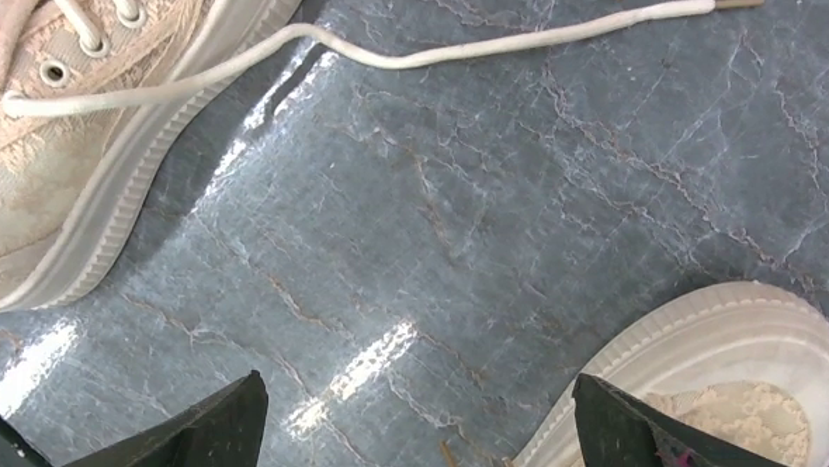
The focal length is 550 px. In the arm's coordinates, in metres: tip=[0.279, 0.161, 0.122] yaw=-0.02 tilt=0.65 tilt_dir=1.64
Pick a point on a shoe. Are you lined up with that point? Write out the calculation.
Shoe: at (739, 360)
Spot straight below the gripper: (436, 306)
Gap right in the image ≈ 0.115 m
Gap up in the image ≈ -0.009 m
Image right, in the arm's axes = (cos(yaw), sin(yaw)) = (cos(-0.02), sin(-0.02)) = (1.000, -0.020)
Image up, in the arm's axes = (-sin(yaw), cos(yaw)) = (0.020, 1.000)
Move = gap right × image right + gap up × image up = 0.115 × (1.000, -0.020) + (-0.009) × (0.020, 1.000) = (0.115, -0.011) m
Goal = tip + move = (0.279, 0.161) + (0.115, -0.011) = (0.394, 0.150) m
Distance to move = √(0.115² + (-0.011)²) = 0.116 m
Lined up (within 0.02 m)? 0.116 ≥ 0.02, so no
